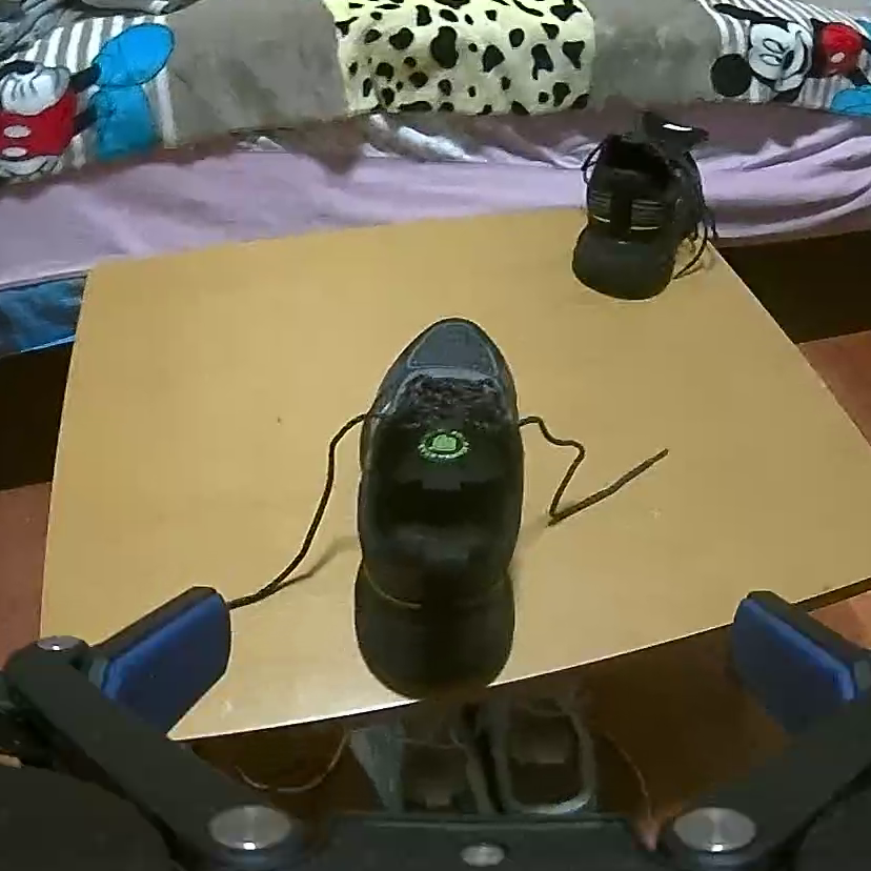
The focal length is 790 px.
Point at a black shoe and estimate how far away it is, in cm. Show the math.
Location: (440, 498)
Edge pixels: (357, 509), (522, 510)
Size in the image = sqrt((522 - 357)**2 + (510 - 509)**2) = 165 px
Real size ~ 9.3 cm
Depth = focal length * real size / size in the image = 790 * 9.3 / 165 = 44.5 cm
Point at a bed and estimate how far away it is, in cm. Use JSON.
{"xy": [460, 45], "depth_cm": 76.7}
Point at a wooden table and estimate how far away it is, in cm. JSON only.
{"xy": [690, 412], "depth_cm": 61.3}
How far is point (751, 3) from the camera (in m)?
0.897
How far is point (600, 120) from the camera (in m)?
0.873
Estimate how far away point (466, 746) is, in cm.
62.5
